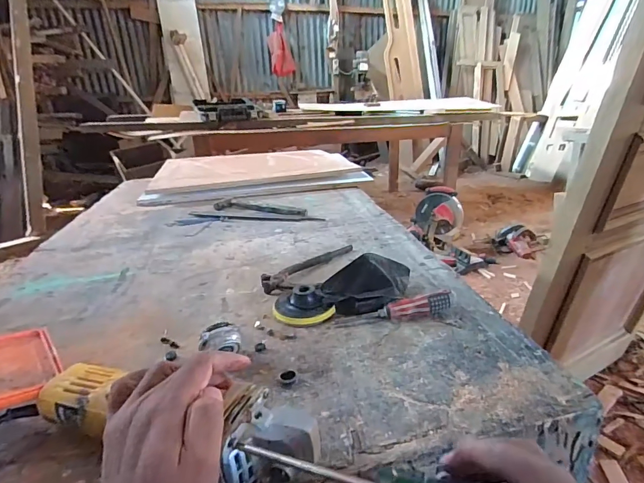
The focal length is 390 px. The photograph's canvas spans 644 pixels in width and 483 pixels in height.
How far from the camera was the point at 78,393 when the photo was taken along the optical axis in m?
0.375

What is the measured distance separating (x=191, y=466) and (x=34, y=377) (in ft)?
0.826

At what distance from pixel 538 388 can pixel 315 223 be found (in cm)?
65.2

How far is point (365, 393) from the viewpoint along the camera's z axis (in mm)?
419

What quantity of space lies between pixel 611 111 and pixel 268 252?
71.3cm

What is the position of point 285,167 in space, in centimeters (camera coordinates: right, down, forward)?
(-14.5, -30.2, 161.5)

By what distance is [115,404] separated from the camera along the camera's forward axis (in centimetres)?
33.6

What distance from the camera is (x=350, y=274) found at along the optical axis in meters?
0.580

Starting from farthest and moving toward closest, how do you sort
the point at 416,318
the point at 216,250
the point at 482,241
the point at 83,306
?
the point at 482,241, the point at 216,250, the point at 83,306, the point at 416,318

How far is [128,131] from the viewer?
8.024ft

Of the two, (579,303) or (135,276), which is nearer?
(135,276)

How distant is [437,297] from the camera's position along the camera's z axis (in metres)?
0.539

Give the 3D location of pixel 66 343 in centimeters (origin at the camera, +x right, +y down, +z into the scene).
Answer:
(-33.9, 13.7, 56.3)

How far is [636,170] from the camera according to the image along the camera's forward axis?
0.930 meters

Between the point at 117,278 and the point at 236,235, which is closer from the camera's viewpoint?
the point at 117,278

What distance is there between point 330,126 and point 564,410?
98.67 inches

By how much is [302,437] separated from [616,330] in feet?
5.057

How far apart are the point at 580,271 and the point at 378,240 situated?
510mm

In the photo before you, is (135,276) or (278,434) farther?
(135,276)

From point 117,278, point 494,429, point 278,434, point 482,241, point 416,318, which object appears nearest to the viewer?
point 278,434

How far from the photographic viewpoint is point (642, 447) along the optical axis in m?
1.086

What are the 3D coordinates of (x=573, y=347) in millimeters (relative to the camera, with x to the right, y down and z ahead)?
(791, 334, 1161)

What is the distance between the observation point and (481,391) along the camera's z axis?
404mm
